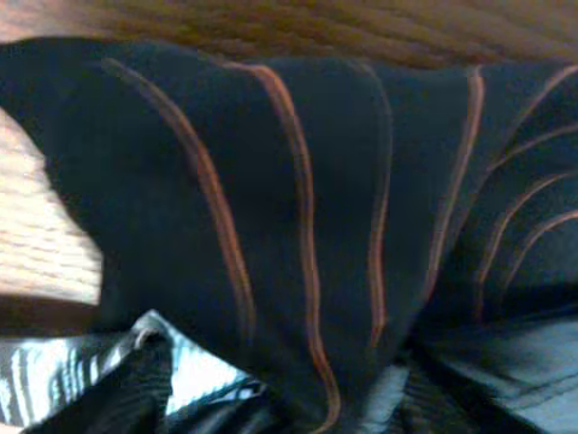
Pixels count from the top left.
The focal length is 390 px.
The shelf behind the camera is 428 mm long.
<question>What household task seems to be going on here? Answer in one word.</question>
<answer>Folding</answer>
<question>What's the range from the camera to the point at <558, 63> in millimeters? Digits only.</question>
<answer>67</answer>
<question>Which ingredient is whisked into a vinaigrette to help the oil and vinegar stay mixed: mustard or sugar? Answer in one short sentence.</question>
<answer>Mustard helps the oil and vinegar stay mixed.</answer>
<question>Estimate the distance that separates the point at <152, 166> and the point at <310, 181>. I need it in millimeters. Digits only.</question>
<answer>27</answer>
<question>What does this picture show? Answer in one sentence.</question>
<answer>A dark piece of fabric with thin orange stripes lies bunched up on a wooden surface, with greyish and pale striped material along the bottom edge.</answer>
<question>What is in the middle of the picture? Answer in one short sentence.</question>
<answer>It is a dark cloth with thin orange stripes.</answer>
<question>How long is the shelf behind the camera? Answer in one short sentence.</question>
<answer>The shelf is 428 mm long.</answer>
